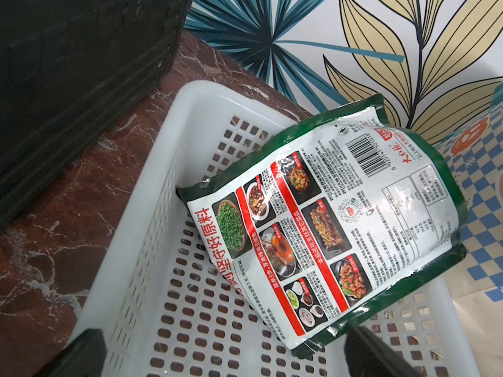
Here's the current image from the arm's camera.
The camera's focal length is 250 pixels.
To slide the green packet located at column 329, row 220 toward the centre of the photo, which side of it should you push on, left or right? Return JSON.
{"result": "right"}

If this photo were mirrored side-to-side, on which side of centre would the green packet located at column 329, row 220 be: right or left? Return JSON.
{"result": "left"}

